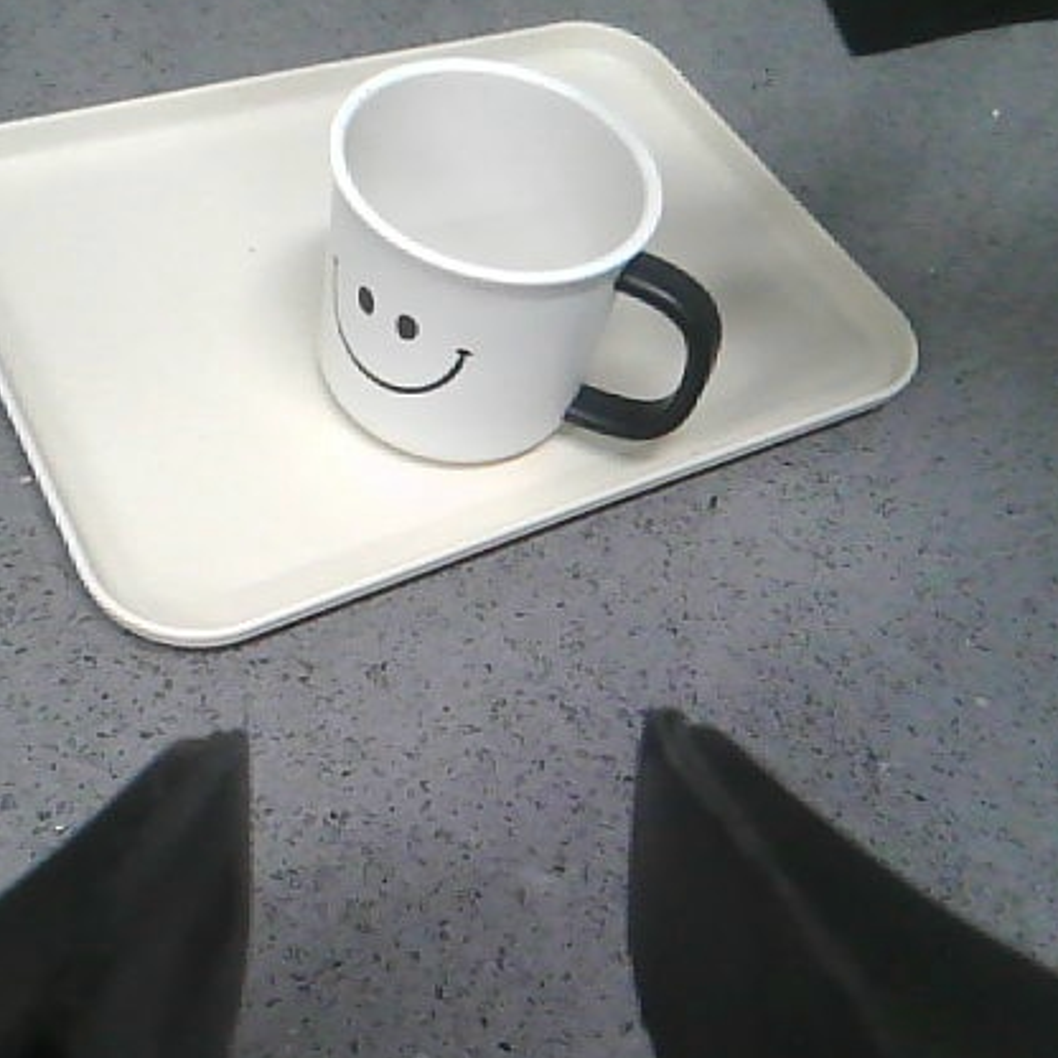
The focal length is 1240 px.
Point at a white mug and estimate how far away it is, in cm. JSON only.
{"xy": [497, 207], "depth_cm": 39.5}
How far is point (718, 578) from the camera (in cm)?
38.9
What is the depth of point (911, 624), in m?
0.392
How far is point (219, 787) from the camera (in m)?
0.106
